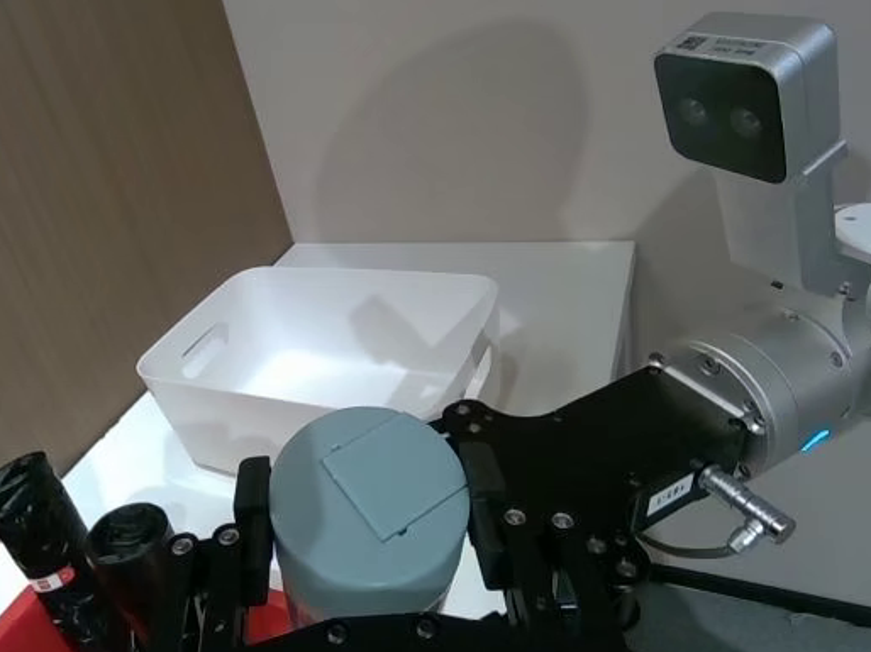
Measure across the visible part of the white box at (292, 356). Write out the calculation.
True size ≈ 31.6 cm
Edges: (153, 394), (495, 303)
Size in the image = √((495 - 153)² + (394 - 303)²) = 354 px
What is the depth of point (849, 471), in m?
0.84
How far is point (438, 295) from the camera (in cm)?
64.9
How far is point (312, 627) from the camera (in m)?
0.14
